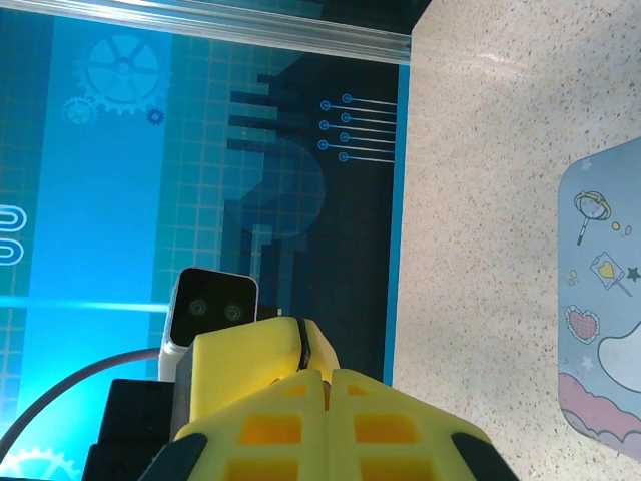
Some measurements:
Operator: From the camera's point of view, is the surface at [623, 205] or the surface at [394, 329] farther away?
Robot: surface at [394, 329]
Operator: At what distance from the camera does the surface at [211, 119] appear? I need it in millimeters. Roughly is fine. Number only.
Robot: 686
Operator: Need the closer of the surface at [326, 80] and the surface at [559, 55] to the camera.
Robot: surface at [559, 55]
